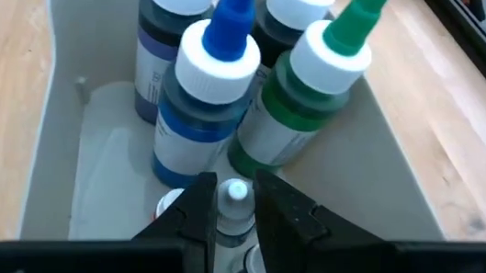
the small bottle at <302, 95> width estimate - 3.1 cm
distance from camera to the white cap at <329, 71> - 10.7 cm
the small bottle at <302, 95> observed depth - 11.9 cm
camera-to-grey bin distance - 15.9 cm
